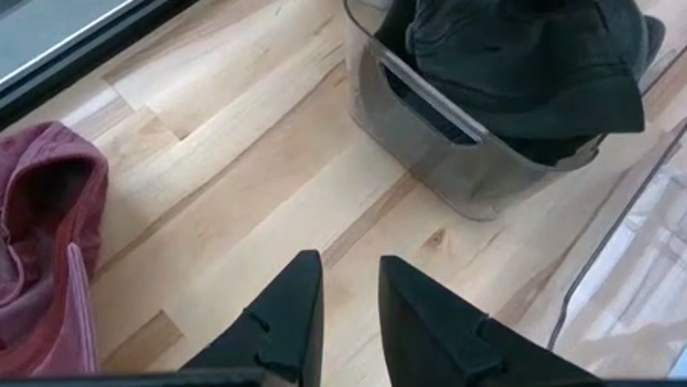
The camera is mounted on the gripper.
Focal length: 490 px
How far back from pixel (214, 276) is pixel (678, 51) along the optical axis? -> Roughly 11.6cm.
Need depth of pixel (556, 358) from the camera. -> Roughly 6.6cm.
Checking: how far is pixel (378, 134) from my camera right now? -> Roughly 35.7cm.
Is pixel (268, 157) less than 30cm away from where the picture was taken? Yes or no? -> No.
